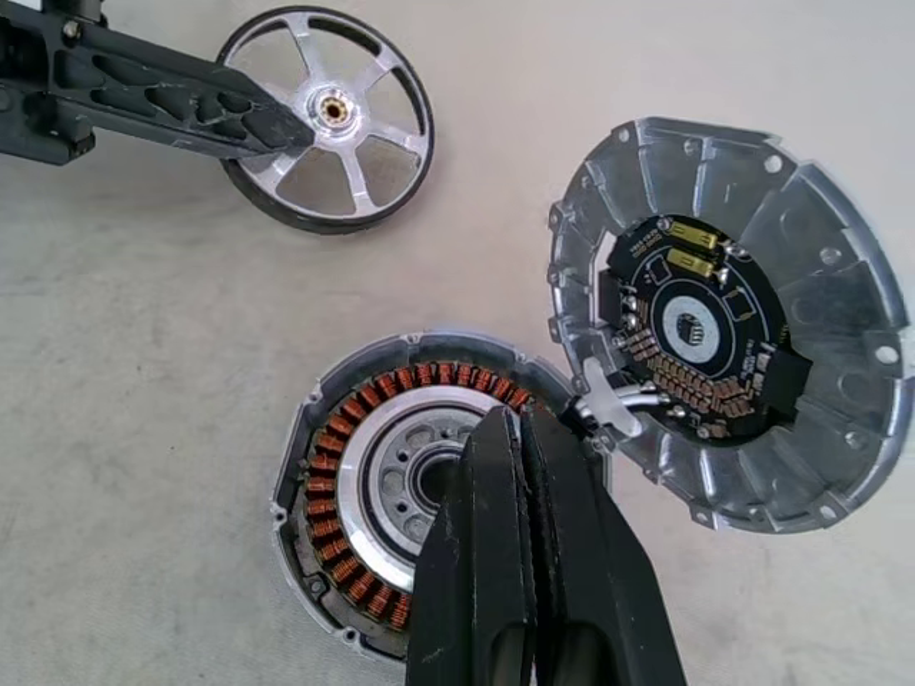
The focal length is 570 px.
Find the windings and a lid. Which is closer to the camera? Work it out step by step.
Windings: at (323, 485), depth ≈ 13.9 cm
Lid: at (729, 322), depth ≈ 10.4 cm
Depths: 10.4 < 13.9
Closer to the camera: lid
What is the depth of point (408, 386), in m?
0.152
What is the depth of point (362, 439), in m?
0.145
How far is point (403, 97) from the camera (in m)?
0.240
